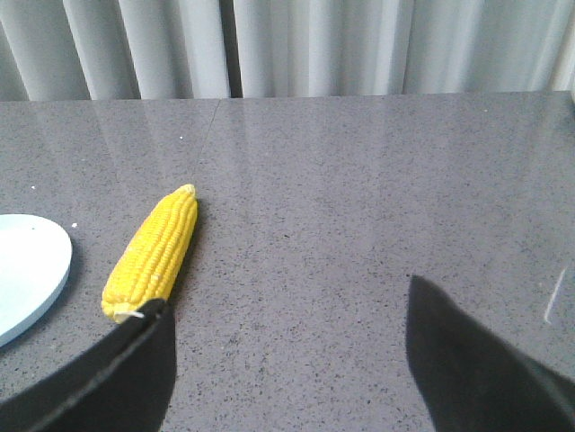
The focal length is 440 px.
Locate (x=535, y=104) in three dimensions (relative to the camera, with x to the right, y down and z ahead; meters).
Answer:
(0.385, -0.154, 0.686)

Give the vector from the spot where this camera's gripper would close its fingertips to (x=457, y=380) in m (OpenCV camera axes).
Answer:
(0.031, 0.002, -0.028)

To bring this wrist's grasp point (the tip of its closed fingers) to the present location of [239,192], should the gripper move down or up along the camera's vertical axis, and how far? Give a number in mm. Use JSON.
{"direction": "up", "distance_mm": 48}

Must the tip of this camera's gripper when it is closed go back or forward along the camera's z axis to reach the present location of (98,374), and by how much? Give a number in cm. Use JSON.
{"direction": "back", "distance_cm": 3.9}

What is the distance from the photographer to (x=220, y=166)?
1.881ft

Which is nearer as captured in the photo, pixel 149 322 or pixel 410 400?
pixel 149 322

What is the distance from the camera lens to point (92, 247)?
45.2 cm

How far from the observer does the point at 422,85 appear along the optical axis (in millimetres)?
750

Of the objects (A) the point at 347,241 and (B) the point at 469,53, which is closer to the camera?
(A) the point at 347,241

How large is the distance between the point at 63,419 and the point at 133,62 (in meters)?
0.753

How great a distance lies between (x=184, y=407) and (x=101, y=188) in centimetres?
31.6

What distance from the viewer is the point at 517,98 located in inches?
27.82

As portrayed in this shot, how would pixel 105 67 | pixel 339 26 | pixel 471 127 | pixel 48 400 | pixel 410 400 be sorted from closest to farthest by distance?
1. pixel 48 400
2. pixel 410 400
3. pixel 471 127
4. pixel 339 26
5. pixel 105 67

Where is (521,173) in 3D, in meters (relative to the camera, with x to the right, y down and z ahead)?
(0.284, -0.039, 0.536)

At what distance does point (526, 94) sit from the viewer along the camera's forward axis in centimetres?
71.8

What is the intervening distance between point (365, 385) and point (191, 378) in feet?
0.417

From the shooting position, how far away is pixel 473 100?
2.316 ft

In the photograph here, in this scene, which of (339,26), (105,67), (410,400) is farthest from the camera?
(105,67)

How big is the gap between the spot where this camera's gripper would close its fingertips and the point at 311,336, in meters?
0.252

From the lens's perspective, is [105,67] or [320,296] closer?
[320,296]

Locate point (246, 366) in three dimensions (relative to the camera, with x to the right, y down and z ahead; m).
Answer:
(-0.029, 0.122, 0.336)

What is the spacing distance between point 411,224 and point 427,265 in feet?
0.201

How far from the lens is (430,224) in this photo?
18.26 inches

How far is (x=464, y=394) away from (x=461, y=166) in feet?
1.674

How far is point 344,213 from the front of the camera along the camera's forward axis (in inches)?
19.06

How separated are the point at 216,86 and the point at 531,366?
0.722 meters

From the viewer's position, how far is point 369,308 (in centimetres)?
37.8
